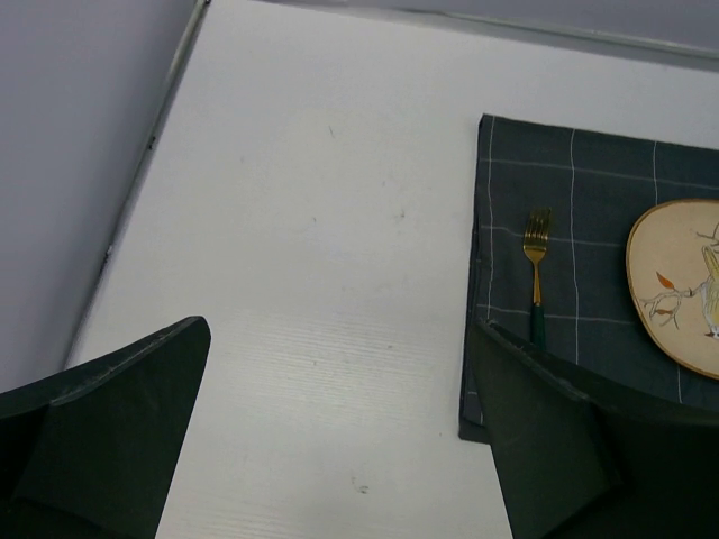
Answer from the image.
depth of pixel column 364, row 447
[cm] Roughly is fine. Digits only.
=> 40
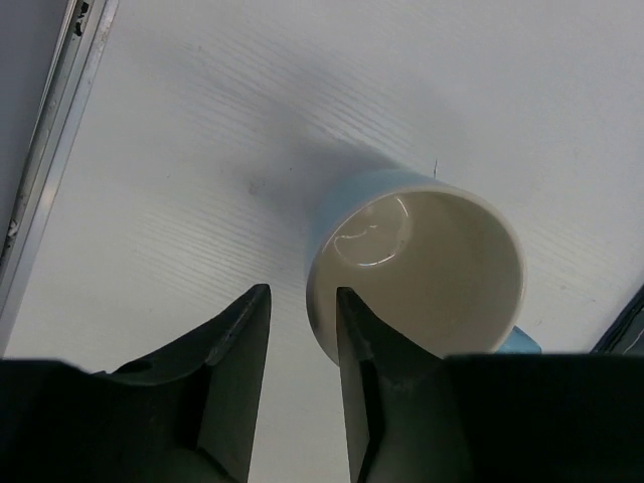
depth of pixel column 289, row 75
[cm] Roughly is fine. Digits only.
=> 21
